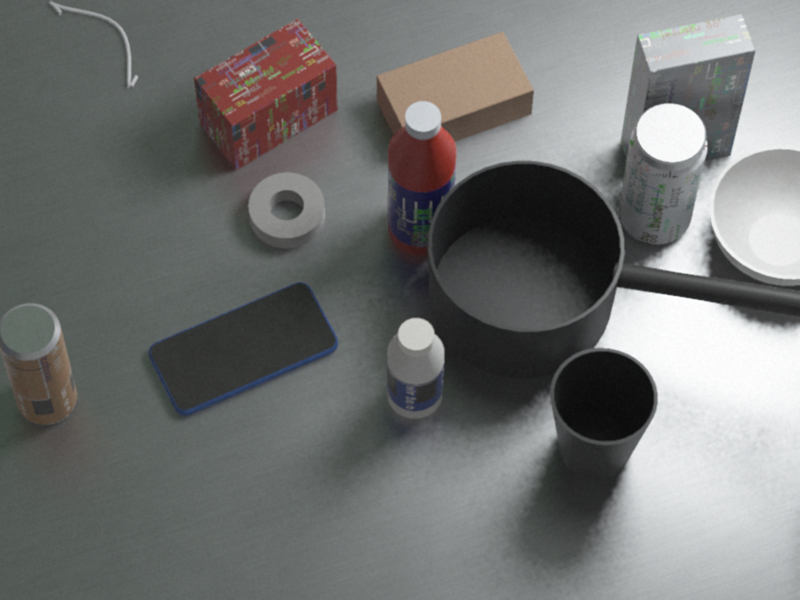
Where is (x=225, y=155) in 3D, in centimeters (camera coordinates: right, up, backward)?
(-16.1, 13.4, -230.5)

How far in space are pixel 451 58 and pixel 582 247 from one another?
0.22 metres

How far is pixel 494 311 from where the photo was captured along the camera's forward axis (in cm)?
223.0

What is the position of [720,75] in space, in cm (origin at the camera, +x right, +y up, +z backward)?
(28.0, 19.6, -217.9)

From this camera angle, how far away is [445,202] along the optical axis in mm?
2179

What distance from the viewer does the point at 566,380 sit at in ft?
6.95

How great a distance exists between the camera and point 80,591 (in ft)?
6.91

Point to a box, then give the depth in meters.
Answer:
[266, 93], 2.249 meters

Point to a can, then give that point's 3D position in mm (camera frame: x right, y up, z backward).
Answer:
(37, 363), at (-301, -53, -2072)

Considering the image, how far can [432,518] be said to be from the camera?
7.020 ft

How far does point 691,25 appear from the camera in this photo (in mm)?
2168

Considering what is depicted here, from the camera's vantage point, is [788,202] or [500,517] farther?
[788,202]

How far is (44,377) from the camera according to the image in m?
2.10

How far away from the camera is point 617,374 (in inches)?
83.76

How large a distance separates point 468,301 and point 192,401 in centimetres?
26.3

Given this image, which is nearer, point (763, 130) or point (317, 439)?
point (317, 439)

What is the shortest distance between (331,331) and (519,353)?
175 millimetres

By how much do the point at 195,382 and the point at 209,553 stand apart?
15.9 cm
